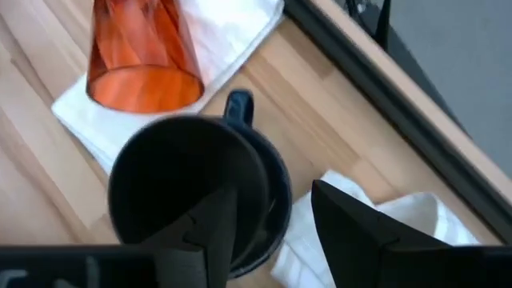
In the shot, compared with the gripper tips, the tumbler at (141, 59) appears higher.
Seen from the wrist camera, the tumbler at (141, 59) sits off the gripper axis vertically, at 4.9 cm up.
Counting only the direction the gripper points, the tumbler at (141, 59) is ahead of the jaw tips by 9.1 cm.
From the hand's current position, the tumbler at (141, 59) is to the left.
